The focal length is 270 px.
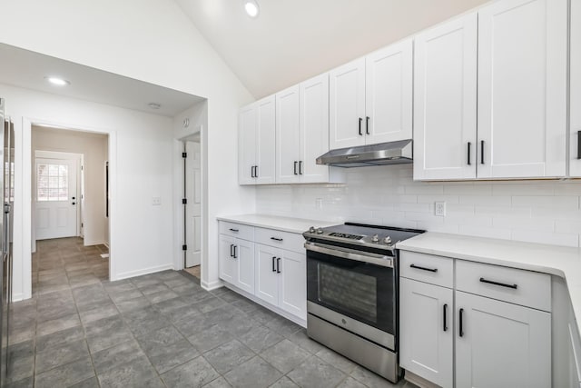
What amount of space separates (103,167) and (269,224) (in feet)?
17.7

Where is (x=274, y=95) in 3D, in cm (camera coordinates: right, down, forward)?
(-18, -110, 308)

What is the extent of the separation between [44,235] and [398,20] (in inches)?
328

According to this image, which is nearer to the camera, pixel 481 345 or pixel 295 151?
pixel 481 345

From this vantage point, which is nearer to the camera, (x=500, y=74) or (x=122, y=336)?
(x=500, y=74)

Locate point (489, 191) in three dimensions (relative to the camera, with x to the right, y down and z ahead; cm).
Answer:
(143, -2, 196)

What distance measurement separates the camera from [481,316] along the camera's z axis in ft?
4.78

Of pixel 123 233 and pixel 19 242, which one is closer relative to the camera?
pixel 19 242

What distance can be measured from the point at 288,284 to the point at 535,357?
1.72 metres

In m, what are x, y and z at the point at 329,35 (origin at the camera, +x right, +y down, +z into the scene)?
(0.38, -1.52, 2.62)

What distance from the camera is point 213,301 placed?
308 cm

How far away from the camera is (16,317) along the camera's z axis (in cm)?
269

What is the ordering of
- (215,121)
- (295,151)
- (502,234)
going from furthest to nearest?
(215,121)
(295,151)
(502,234)

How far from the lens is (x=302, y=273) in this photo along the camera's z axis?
2.42 m

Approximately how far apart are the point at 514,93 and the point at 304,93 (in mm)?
1691

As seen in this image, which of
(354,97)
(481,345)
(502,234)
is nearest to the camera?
(481,345)

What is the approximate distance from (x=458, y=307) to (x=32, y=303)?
13.6ft

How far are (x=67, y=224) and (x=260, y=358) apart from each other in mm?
7196

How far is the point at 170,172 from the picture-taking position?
428 cm

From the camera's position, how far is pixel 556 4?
146 centimetres

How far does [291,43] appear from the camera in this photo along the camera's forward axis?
9.49ft

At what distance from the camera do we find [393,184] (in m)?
2.45

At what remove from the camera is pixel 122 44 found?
275cm
